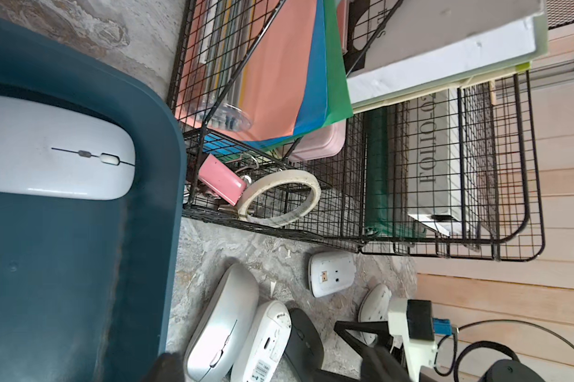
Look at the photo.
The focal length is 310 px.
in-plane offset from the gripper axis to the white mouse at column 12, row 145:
Left 0.16 meters, up 0.02 meters.
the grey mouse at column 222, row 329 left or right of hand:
Left.
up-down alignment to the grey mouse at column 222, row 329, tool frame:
Down 0.16 meters.
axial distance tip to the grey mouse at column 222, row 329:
0.15 meters.
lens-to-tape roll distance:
0.30 meters.
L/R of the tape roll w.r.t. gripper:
Right.
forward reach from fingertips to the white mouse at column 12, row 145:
0.12 meters.
